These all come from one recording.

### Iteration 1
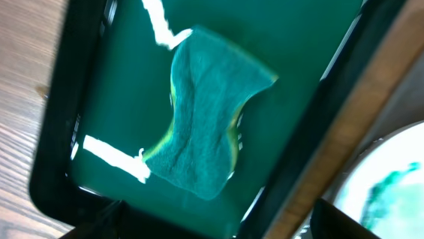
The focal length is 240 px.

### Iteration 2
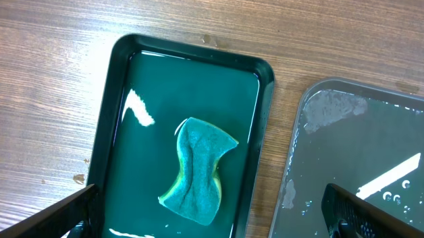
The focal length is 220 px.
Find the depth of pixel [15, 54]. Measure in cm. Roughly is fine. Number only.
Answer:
28
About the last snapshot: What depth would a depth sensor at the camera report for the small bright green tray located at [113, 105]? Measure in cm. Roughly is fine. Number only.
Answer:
27
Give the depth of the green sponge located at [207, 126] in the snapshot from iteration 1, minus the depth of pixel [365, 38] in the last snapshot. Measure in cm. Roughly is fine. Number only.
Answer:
-11
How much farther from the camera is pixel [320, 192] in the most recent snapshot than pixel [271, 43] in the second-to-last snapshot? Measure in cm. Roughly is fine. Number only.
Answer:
10
